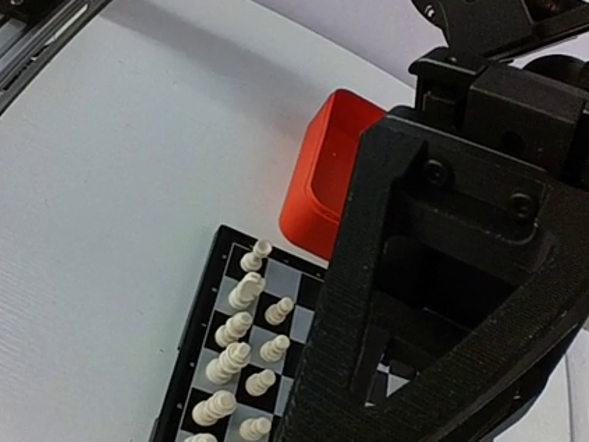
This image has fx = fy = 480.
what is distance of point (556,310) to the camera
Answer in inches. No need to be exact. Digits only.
3
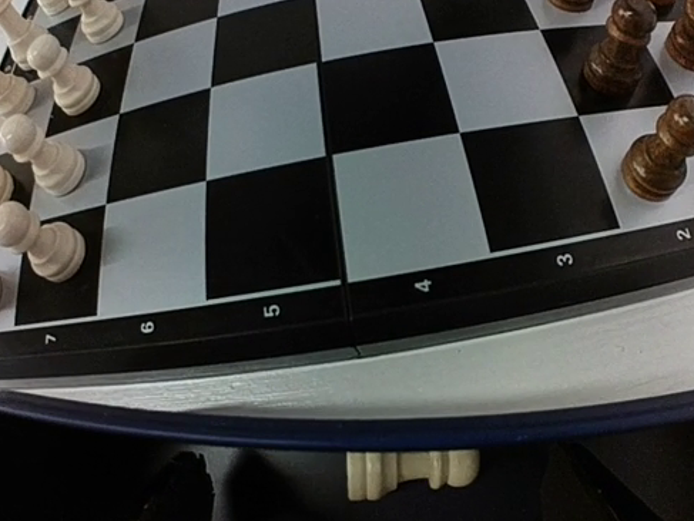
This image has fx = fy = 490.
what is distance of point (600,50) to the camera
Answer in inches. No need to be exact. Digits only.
4
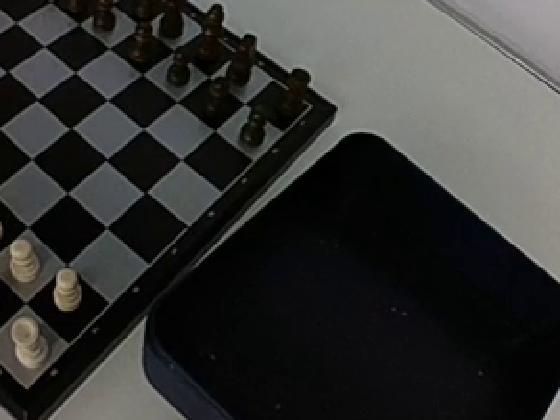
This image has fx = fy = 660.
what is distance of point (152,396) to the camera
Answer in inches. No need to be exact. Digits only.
13
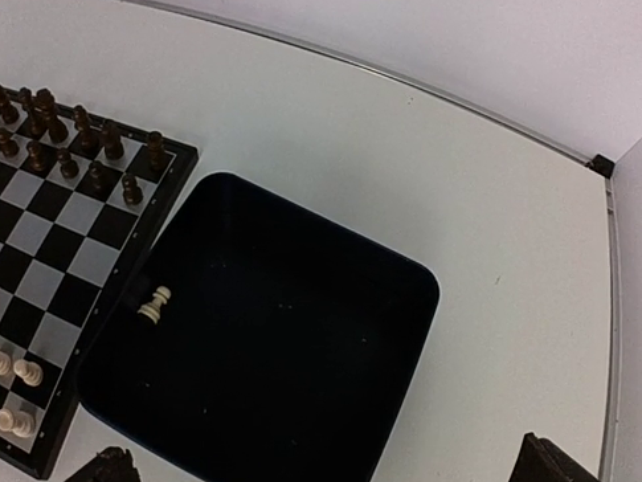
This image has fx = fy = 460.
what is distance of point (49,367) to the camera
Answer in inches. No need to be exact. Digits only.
10
